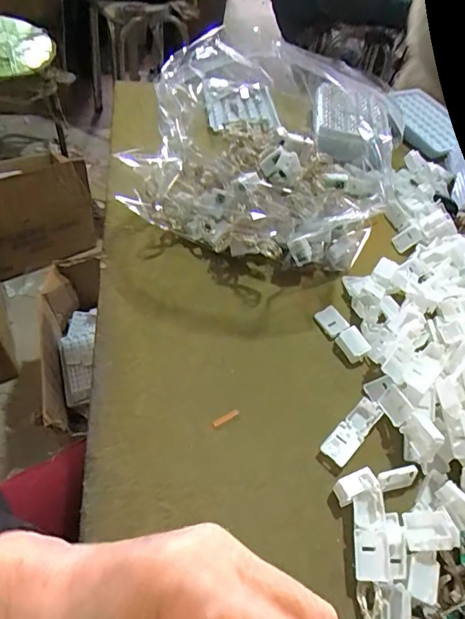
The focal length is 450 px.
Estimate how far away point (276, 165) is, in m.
0.36
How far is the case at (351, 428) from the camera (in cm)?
32.5
